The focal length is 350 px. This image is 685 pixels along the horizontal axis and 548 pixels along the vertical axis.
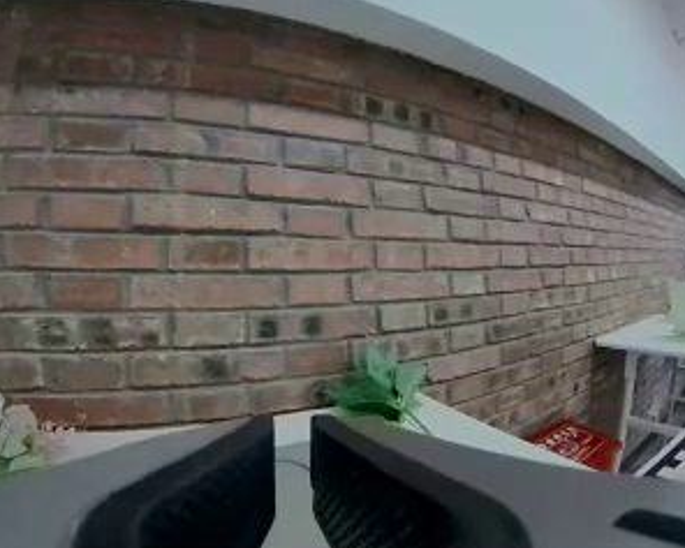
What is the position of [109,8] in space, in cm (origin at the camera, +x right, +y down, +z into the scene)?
(-36.4, -43.2, 39.3)

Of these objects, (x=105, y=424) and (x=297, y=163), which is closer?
(x=105, y=424)

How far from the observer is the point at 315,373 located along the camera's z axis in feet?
1.920

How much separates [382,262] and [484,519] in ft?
1.969

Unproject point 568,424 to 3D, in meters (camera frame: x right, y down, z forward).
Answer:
(0.687, 0.456, 0.951)

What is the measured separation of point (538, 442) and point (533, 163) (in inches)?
29.85

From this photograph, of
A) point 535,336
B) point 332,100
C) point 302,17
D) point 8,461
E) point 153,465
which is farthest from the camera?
point 535,336

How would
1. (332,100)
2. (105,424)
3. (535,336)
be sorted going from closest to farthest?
(105,424) → (332,100) → (535,336)

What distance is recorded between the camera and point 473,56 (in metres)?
0.624

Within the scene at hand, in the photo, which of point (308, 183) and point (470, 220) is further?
point (470, 220)

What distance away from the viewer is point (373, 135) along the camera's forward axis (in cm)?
64.2

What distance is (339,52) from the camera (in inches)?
23.67

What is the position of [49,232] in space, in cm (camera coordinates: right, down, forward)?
(-40.3, -5.3, 38.1)

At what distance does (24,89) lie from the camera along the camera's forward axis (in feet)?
1.131

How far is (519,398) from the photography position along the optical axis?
87.8cm

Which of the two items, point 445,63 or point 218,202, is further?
point 445,63

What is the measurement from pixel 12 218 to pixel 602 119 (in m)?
1.412

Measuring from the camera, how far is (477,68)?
0.670m

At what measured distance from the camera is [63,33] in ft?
1.192

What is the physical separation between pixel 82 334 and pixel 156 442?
1.473 feet

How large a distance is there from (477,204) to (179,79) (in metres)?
0.667

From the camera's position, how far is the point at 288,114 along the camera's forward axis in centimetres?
55.6

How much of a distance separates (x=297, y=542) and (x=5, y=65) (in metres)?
0.702
